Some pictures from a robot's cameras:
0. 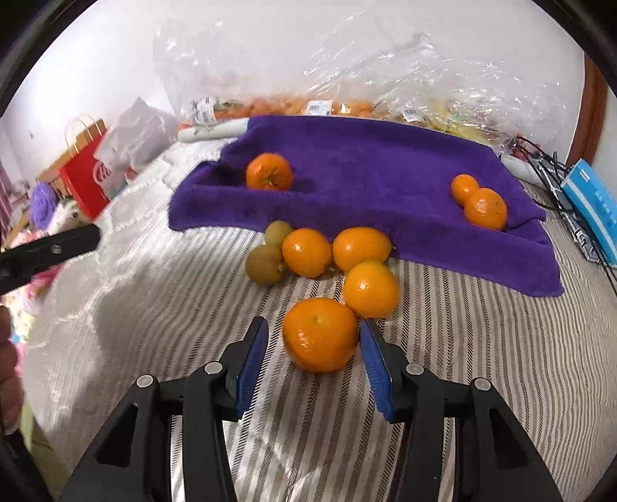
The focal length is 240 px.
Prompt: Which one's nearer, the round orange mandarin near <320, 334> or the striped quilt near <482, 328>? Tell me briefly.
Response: The round orange mandarin, I think.

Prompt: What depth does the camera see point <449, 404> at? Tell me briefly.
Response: Roughly 61 mm.

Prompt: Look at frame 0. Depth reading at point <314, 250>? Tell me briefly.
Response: Roughly 153 mm from the viewpoint.

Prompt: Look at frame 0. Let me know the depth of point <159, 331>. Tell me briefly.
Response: The depth is 143 mm.

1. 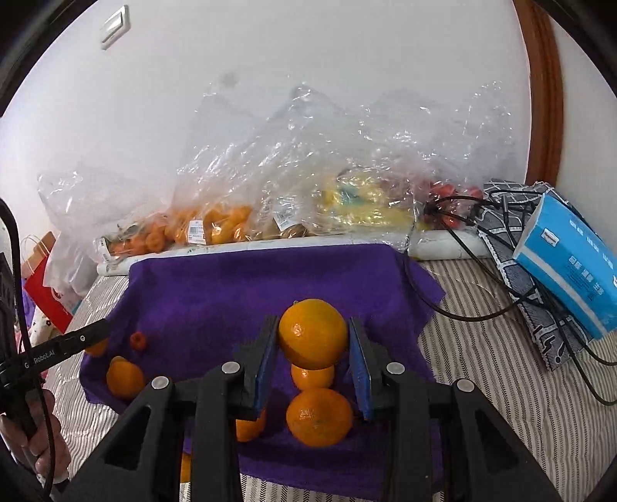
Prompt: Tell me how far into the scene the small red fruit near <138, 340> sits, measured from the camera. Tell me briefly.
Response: That's 204 mm.

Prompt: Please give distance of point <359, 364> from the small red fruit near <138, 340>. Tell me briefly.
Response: Approximately 248 mm.

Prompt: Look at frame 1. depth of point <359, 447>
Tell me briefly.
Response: 121 mm or so.

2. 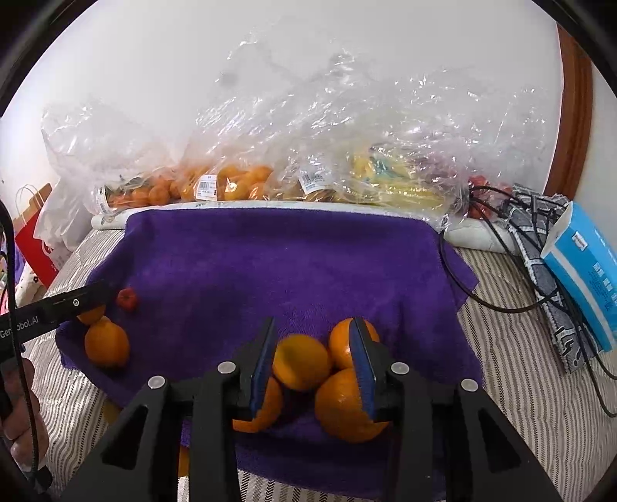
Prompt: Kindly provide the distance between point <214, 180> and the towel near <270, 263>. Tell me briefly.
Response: It's about 171 mm.

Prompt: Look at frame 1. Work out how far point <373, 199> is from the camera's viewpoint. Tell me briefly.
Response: Looks like 244 mm.

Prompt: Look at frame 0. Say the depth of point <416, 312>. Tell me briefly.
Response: 144 mm.

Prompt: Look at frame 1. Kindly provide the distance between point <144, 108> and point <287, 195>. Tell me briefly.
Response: Roughly 347 mm in a straight line.

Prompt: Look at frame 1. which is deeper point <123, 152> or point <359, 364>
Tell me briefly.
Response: Point <123, 152> is the farther one.

